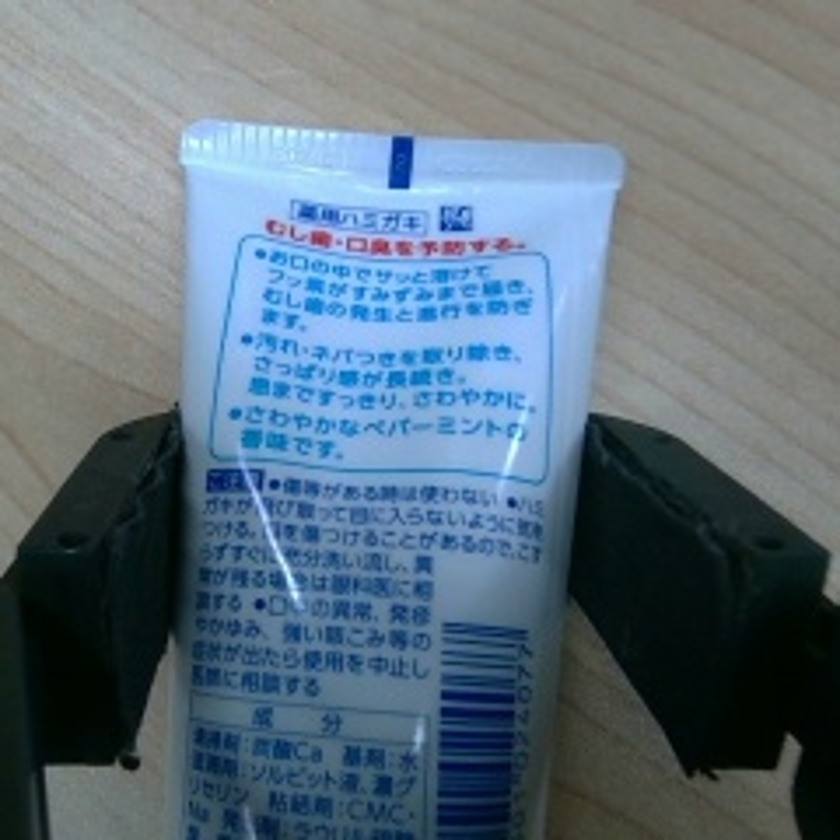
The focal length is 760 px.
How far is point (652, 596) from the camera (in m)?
0.076
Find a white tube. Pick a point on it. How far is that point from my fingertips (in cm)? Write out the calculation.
Where the fingertips would meet: at (373, 463), depth ≈ 11.2 cm
White tube: at (393, 253), depth ≈ 8.7 cm
Ahead = object depth - fingertip depth = 8.7 - 11.2 = -2.5 cm
Right of the fingertips ≈ 0.0 cm
Down from the fingertips ≈ -2.5 cm
Distance = √(ahead² + right² + down²) = √((-2.5)² + 0.0² + (-2.5)²) = 3.5 cm
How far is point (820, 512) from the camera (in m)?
0.105
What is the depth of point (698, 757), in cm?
7.0
